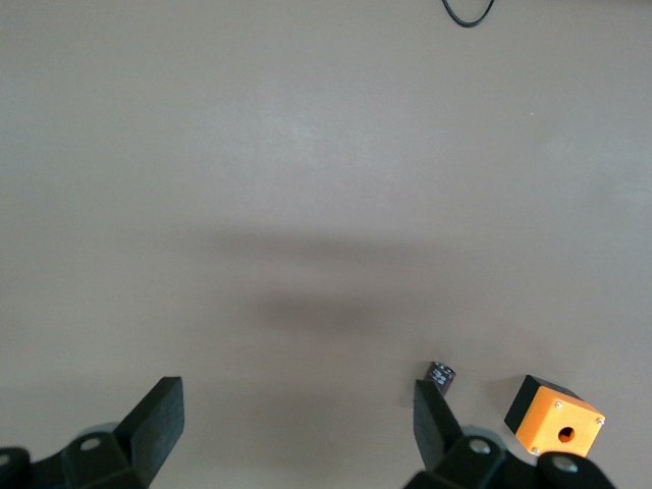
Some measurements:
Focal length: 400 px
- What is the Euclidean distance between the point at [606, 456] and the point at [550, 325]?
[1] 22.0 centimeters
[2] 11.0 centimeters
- 1
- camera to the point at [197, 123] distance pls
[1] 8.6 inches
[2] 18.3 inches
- 2
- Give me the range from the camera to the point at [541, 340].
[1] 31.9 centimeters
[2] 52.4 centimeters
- 2
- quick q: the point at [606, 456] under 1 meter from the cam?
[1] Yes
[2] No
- 1
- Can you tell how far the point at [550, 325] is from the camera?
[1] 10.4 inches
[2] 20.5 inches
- 2
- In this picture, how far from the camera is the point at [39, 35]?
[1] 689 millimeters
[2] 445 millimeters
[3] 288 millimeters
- 2
